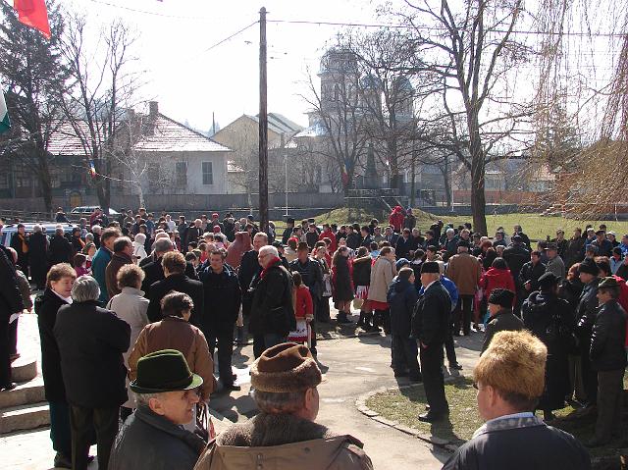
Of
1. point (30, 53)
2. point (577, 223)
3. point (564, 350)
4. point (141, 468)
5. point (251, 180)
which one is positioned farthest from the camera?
point (251, 180)

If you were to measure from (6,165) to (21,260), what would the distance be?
999 inches

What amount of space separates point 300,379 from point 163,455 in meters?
0.95

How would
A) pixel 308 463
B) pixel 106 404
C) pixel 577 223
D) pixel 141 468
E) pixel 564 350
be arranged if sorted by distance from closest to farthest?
1. pixel 308 463
2. pixel 141 468
3. pixel 106 404
4. pixel 577 223
5. pixel 564 350

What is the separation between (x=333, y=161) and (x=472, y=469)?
6607cm

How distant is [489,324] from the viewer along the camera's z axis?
308 inches

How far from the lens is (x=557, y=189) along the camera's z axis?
22.3 ft

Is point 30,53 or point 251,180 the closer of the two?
point 30,53

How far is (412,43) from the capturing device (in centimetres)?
2164

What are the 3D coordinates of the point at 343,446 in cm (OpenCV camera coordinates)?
(11, 81, 272)

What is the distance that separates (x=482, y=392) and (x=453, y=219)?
1700 inches

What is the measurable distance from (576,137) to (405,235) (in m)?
12.5

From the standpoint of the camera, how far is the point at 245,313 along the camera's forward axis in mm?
14344

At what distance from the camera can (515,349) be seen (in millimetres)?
3213

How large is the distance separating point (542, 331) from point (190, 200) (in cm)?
4381

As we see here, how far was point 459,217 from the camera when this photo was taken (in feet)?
160

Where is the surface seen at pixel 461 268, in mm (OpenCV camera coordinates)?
(2868, 648, 13891)

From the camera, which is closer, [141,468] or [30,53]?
[141,468]

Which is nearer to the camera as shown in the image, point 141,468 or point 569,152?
point 141,468

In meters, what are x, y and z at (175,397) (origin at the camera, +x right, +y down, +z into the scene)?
(-0.69, 0.81, 3.57)

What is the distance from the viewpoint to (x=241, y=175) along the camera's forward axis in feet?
244

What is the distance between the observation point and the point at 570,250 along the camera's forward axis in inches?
677

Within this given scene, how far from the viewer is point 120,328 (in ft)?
18.9
